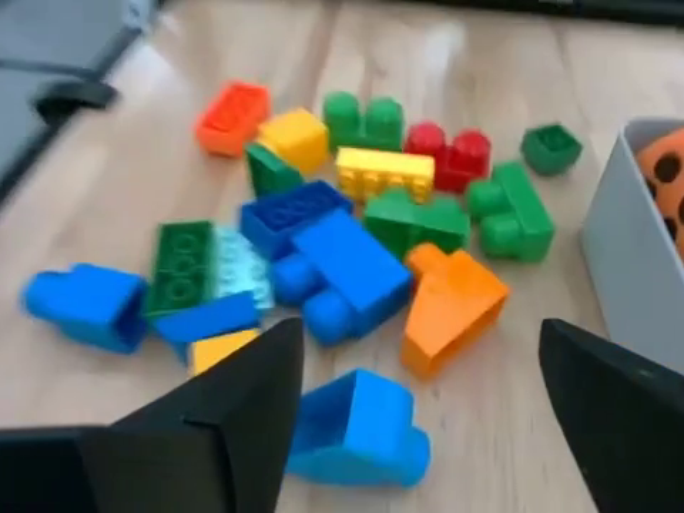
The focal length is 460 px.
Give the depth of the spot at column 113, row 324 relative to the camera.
235 mm.

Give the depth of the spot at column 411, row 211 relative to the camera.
278 mm.

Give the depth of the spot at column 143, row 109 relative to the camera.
391 mm.

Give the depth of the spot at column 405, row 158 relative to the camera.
303 mm.

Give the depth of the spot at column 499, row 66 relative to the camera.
438 mm.

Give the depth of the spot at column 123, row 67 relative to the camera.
429 mm.

